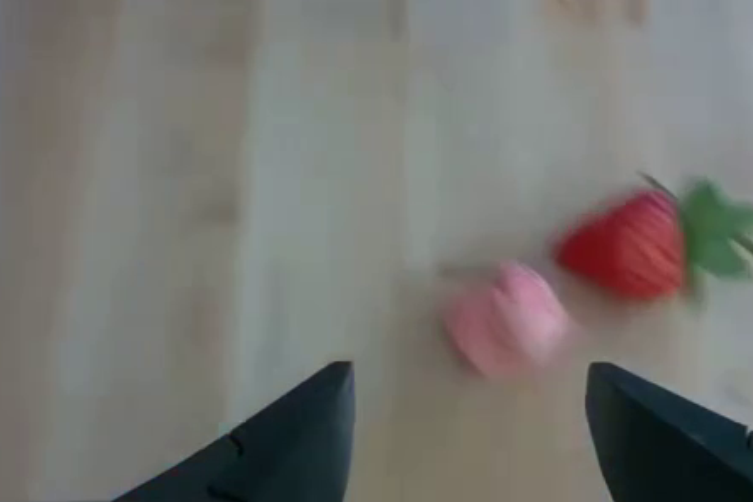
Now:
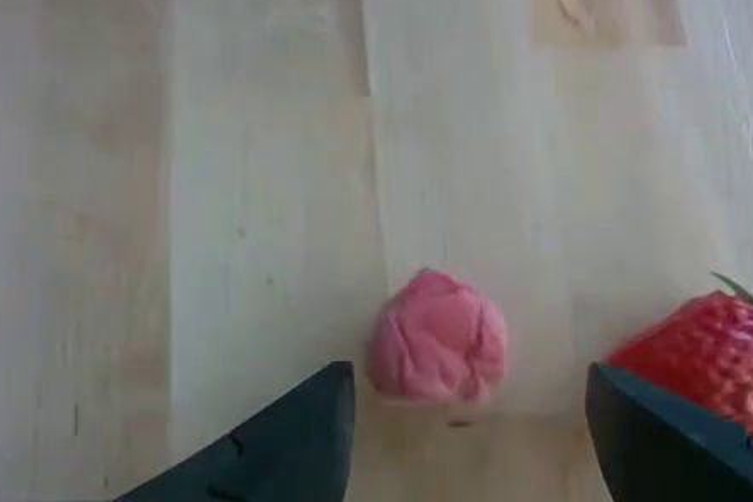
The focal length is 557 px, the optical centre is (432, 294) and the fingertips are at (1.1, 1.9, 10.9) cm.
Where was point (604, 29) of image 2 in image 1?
[588, 13]
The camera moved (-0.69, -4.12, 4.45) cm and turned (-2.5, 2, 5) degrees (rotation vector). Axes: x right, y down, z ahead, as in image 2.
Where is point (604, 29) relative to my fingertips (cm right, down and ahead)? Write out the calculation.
Same point in image 1: (588, 13)
Lens distortion: small
With the camera's turn undone = (588, 13) rotated by (2.5, -2, -5) degrees = (544, -28)
Parallax in x = 544 − 604 = -60 px
Pixels from centre = 544 − 432 = 112 px
Depth = (focal length × move right − pixels from centre × move ahead) / parallax = (557 × (-0.69) − 112 × 4.45) / (-60) = (-384.33 − 498.4) / (-60) = -882.73 / (-60) = 14.7 cm
Right of the camera = (x − centre x) × depth / focal length = (604 − 432) × 14.7 / 557 = 4.5 cm
Down from the camera = (y − centre y) × depth / focal length = (29 − 294) × 14.7 / 557 = -7.0 cm
From the fingertips = (right, down, depth) − fingertips = (4.5, -7.0, 14.7) − (1.1, 1.9, 10.9) = (3.4, -8.9, 3.8) cm
Between the fingers? no
